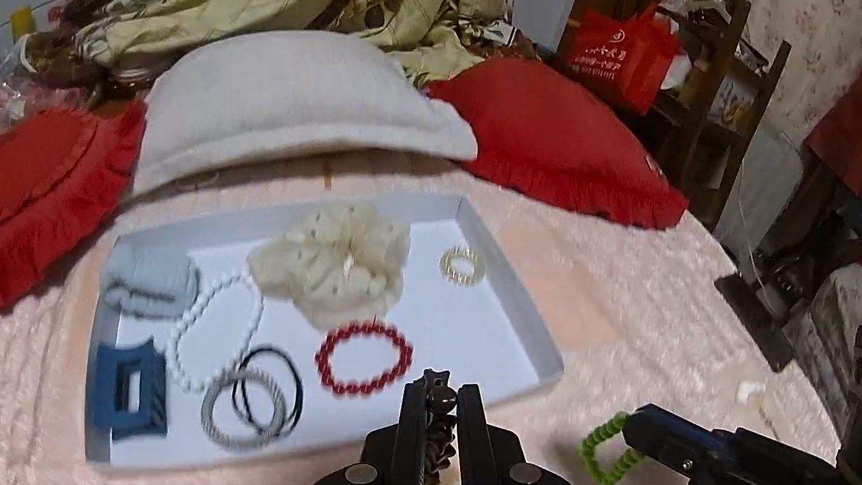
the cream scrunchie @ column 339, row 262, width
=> 12.4 cm
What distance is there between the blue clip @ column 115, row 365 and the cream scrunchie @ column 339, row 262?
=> 18.5 cm
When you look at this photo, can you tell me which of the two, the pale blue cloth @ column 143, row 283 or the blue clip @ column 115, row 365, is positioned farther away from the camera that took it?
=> the pale blue cloth
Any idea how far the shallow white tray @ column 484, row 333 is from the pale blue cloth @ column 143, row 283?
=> 26.8 cm
